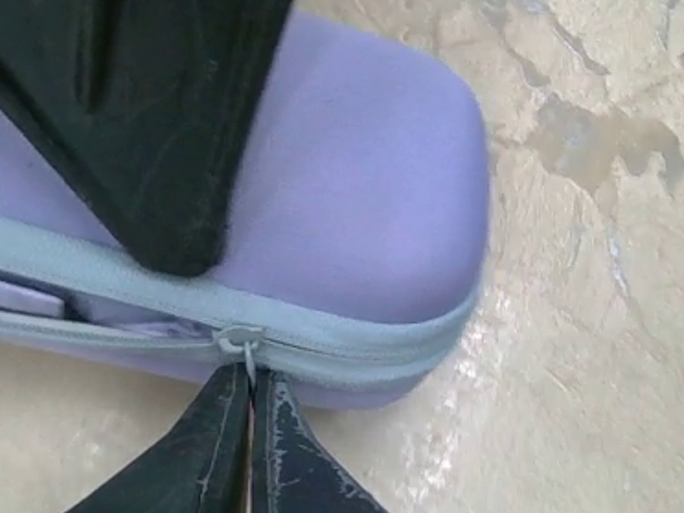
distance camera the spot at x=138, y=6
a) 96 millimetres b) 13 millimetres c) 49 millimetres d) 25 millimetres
a)
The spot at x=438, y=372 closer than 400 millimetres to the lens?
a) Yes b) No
a)
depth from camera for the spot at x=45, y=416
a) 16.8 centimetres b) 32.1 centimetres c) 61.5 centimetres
a)
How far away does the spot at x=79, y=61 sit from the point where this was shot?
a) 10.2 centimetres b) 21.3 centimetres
a)
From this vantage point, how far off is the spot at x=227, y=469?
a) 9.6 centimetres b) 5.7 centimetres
a)
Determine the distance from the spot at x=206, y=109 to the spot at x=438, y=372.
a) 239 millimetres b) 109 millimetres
b)
